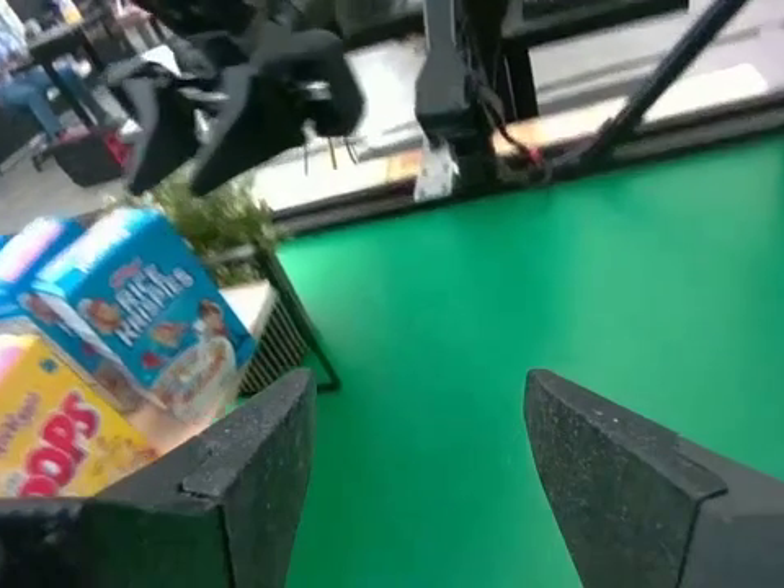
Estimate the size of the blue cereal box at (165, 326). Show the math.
Real size ~ 13.3 cm
Endpoints: (84, 235), (228, 395)
Apparent size = sqrt((228 - 84)**2 + (395 - 235)**2) = 215 px
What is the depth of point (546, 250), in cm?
56.5
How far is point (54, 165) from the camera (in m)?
4.64
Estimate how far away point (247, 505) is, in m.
0.07
